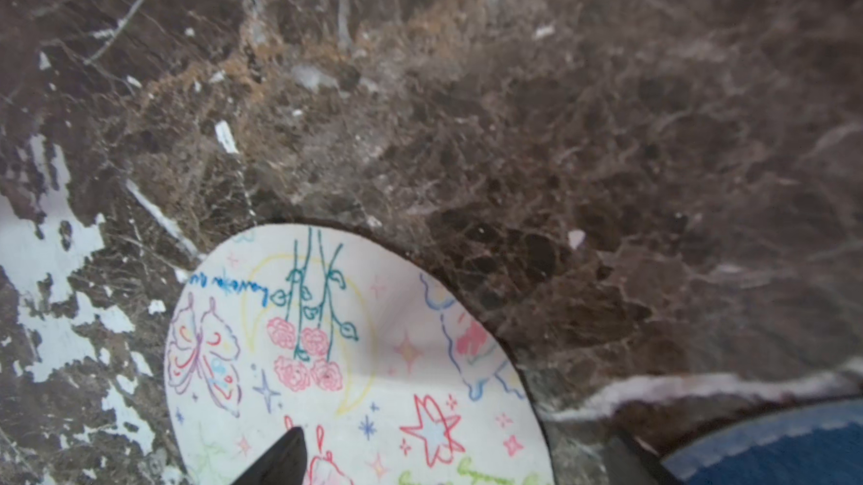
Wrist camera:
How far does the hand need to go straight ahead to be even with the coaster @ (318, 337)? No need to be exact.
3 cm
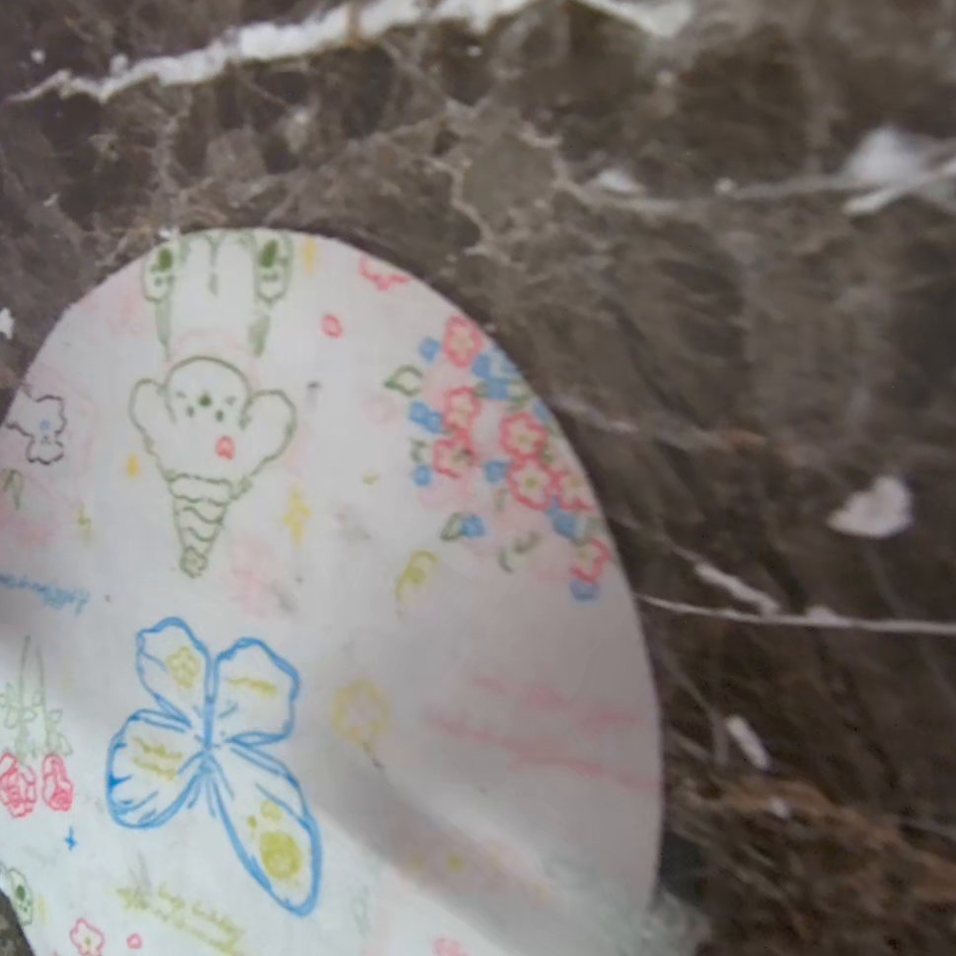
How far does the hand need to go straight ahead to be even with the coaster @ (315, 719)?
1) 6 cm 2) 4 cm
2) 4 cm
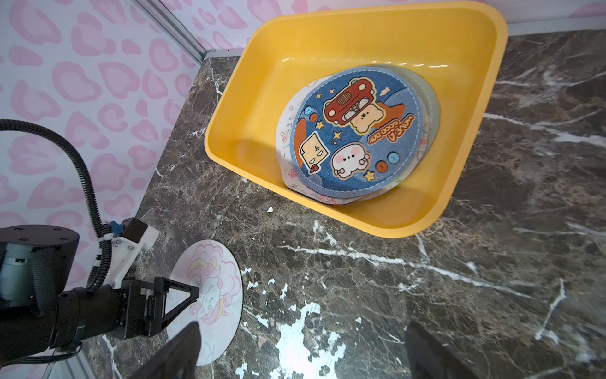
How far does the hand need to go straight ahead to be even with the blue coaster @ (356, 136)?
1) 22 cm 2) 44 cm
1) 22 cm
